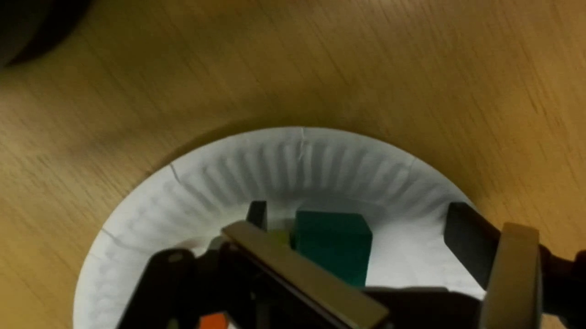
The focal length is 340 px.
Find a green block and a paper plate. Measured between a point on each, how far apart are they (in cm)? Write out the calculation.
Green block: at (332, 236), depth ≈ 15.0 cm
Paper plate: at (304, 168), depth ≈ 16.2 cm
Gap across the image ≈ 3.3 cm
Depth gap = 16.2 - 15.0 = 1.2 cm
Straight-line distance = √(gap across the image² + depth gap²) = √(3.3² + 1.2²) = 3.5 cm
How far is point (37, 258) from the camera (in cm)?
18.0
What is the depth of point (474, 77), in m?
0.157
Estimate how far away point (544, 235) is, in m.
0.179
